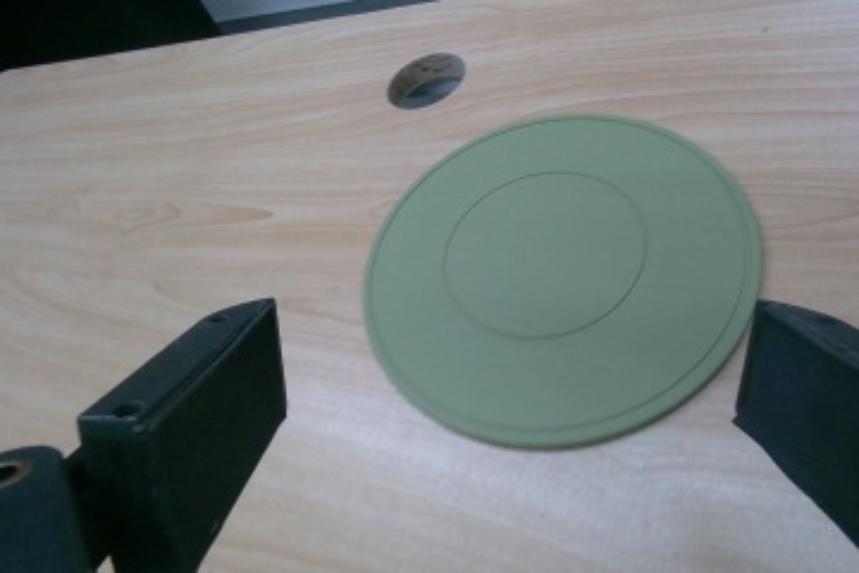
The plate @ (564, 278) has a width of 16 cm.
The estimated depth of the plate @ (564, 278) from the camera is 20 cm.
